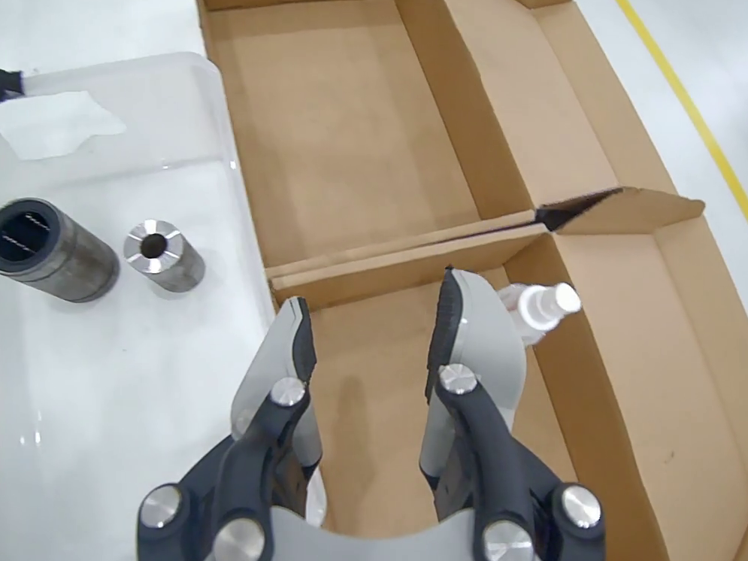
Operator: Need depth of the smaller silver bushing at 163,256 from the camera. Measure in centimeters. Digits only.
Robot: 23.7
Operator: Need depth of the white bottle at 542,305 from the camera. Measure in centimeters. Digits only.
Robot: 19.1
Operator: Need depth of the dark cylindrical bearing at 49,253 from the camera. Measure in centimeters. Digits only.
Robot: 20.5
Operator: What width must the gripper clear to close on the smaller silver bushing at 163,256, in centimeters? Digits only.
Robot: 3.6
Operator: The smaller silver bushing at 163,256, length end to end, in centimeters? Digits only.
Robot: 5.8
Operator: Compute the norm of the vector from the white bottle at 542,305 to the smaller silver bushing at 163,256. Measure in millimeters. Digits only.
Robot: 241
